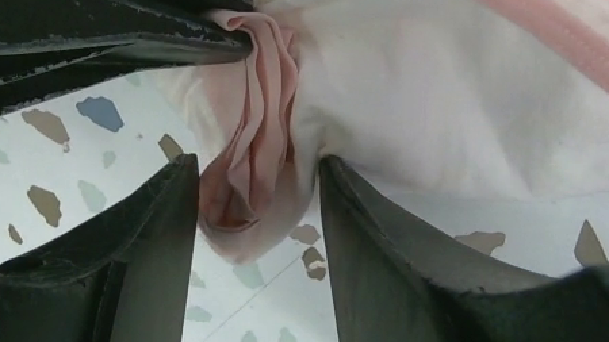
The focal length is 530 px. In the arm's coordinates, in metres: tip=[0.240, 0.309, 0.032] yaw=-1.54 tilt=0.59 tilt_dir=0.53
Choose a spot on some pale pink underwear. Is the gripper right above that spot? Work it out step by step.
Pale pink underwear: at (240, 181)
Spot straight below the gripper: (256, 165)
Error right in the image: about -0.003 m
Error up in the image: about -0.002 m
Image right, in the arm's axes = (cos(yaw), sin(yaw)) = (cos(-1.54), sin(-1.54)) = (0.031, -1.000)
Image up, in the arm's axes = (-sin(yaw), cos(yaw)) = (1.000, 0.031)
Move = error right * image right + error up * image up = -0.003 * (0.031, -1.000) + (-0.002) * (1.000, 0.031) = (-0.002, 0.003) m
Goal = tip + move = (0.240, 0.309) + (-0.002, 0.003) = (0.238, 0.312) m
Distance to move = sqrt((-0.002)^2 + 0.003^2) = 0.004 m
Lined up (within 0.02 m)? 0.004 < 0.02, so yes
